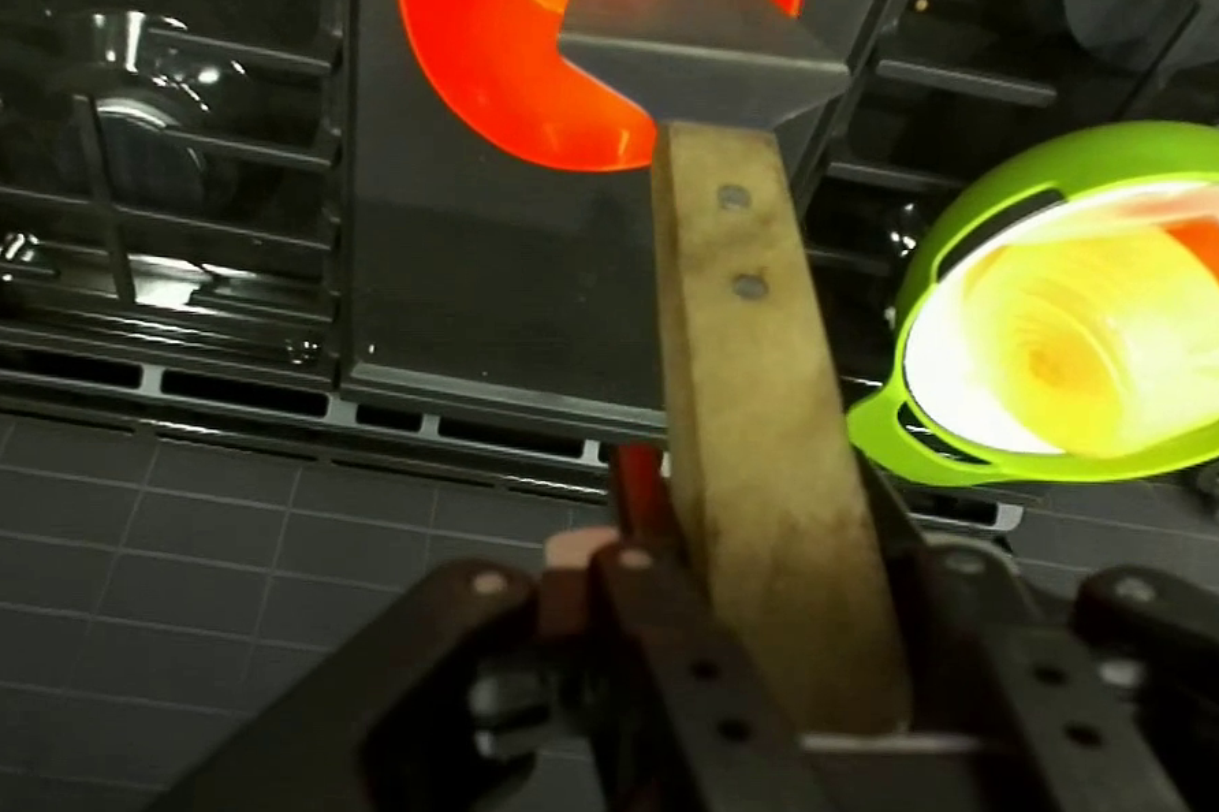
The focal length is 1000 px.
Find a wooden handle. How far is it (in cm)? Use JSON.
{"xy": [767, 481], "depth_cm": 15.0}
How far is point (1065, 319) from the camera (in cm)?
43.6
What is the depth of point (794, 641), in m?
0.133
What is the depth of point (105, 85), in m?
0.488
